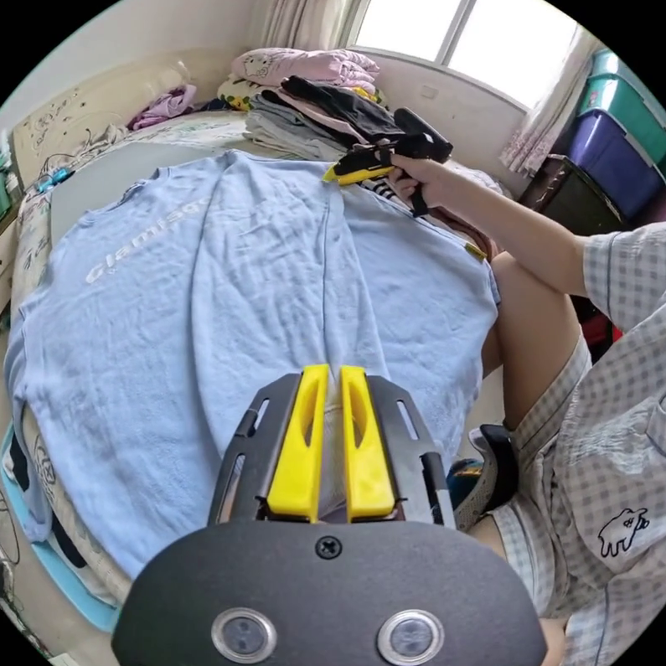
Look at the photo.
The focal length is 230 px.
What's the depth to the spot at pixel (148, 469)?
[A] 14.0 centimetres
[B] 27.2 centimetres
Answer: A
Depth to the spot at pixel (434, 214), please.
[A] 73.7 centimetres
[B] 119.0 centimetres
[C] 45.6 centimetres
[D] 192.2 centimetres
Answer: C
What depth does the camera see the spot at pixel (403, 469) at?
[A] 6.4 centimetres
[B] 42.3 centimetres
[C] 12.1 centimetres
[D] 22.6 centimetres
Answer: A
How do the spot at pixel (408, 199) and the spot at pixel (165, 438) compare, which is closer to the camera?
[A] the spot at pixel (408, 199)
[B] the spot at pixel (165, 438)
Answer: B
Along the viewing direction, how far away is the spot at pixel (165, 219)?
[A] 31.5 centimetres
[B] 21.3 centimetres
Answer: A
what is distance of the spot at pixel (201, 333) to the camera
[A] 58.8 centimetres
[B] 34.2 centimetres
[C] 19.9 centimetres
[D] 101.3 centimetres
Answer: C
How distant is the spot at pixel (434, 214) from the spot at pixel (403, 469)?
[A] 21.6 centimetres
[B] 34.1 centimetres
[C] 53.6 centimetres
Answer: C
